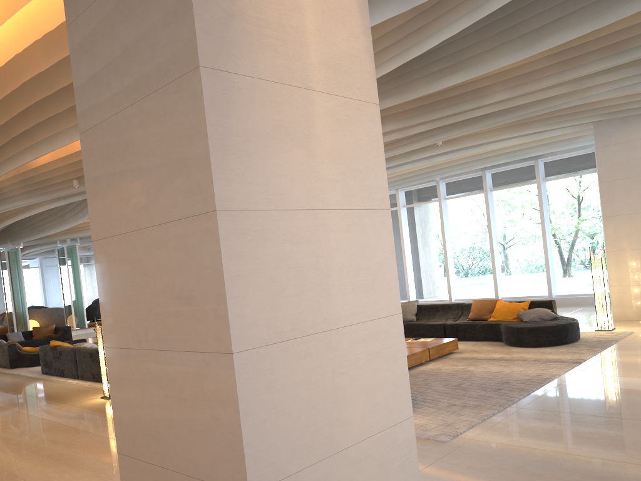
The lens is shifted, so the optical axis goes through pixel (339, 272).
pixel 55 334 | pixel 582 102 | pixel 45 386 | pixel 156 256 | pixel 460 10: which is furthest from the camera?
pixel 55 334

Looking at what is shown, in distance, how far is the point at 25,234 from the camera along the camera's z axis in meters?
18.4

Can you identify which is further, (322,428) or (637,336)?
(637,336)

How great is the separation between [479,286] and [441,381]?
8369 mm

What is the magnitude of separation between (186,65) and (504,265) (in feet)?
41.8

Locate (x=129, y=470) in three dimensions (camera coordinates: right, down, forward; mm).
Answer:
(-1200, 1129, 3174)

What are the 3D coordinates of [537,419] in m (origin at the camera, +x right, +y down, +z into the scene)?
(1.77, 1.32, 4.96)

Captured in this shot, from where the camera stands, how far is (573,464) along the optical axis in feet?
12.8

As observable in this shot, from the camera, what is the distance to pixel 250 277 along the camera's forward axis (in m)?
2.51

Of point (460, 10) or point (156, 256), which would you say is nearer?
point (156, 256)

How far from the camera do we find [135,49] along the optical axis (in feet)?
8.96

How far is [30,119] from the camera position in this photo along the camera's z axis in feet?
22.3

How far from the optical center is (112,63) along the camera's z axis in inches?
114

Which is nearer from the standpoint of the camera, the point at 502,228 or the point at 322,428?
the point at 322,428

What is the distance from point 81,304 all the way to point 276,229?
20930mm

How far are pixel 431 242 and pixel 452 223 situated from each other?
0.84 metres

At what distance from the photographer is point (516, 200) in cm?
1384

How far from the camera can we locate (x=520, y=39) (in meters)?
5.70

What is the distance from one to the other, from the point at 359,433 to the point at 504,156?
11.1m

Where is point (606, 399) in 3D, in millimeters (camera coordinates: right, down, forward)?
(2574, 1220, 5348)

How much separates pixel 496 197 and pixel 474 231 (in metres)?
1.07

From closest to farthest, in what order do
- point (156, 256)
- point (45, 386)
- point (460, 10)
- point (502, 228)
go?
point (156, 256) < point (460, 10) < point (45, 386) < point (502, 228)

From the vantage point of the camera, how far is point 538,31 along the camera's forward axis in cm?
555
